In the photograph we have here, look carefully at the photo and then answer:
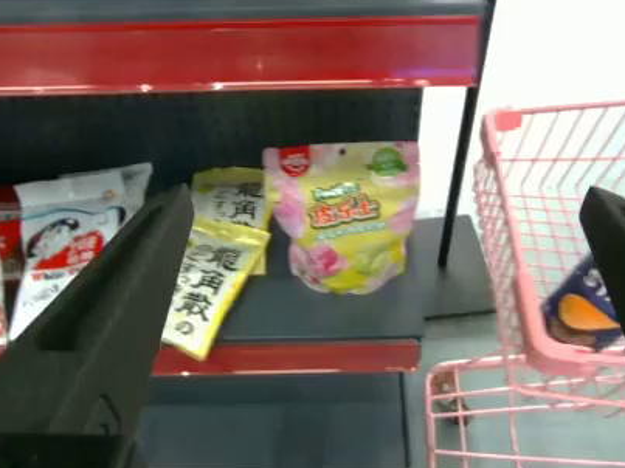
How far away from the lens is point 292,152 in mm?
552

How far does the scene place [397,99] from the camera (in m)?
0.68

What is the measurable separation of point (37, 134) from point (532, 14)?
2142 mm

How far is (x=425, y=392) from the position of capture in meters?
0.95

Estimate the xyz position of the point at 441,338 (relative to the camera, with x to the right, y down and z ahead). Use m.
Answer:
(0.305, 0.247, 1.193)

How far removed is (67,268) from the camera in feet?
2.18

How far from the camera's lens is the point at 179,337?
0.60 m

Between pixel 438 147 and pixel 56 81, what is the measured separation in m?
1.36

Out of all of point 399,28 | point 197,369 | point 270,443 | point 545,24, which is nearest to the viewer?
point 399,28

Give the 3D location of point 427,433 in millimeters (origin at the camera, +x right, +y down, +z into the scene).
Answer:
(202, 350, 891)

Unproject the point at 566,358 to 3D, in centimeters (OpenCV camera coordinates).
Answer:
(18.3, 9.0, 35.6)

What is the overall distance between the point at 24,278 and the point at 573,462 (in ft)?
3.27

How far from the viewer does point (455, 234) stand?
1332 mm

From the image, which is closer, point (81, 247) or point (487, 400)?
point (81, 247)

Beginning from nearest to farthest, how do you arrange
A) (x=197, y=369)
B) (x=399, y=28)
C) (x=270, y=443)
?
(x=399, y=28) → (x=197, y=369) → (x=270, y=443)

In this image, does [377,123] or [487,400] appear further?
[487,400]

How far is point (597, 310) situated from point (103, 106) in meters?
0.65

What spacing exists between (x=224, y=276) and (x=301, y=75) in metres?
0.39

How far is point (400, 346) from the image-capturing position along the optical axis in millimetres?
610

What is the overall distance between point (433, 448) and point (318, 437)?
7.94 inches

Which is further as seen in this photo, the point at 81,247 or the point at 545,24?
the point at 545,24

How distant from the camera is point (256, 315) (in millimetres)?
641

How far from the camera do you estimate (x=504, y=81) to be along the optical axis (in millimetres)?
1888
